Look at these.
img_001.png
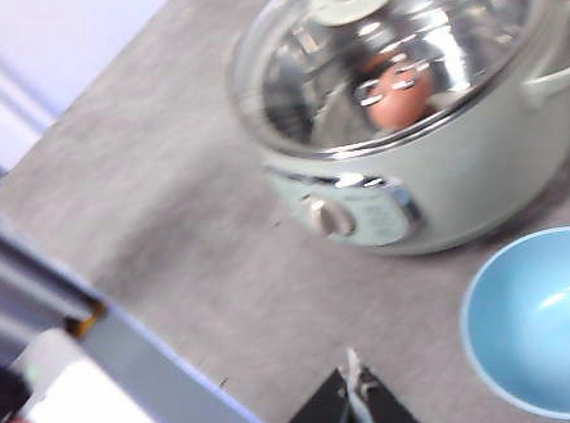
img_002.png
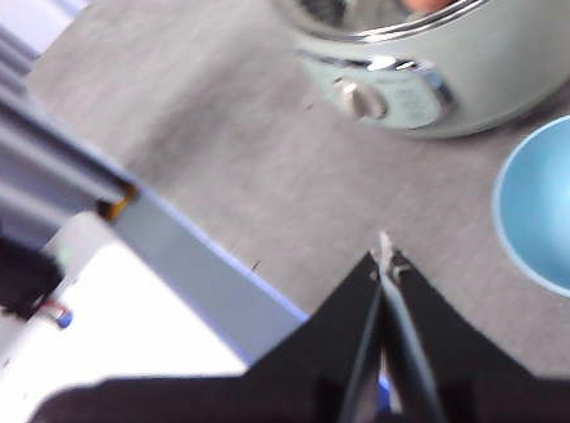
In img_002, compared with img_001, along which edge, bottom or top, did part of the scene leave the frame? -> top
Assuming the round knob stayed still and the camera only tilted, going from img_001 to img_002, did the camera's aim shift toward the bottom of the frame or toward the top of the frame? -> toward the bottom of the frame
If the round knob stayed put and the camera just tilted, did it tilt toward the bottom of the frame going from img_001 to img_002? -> yes
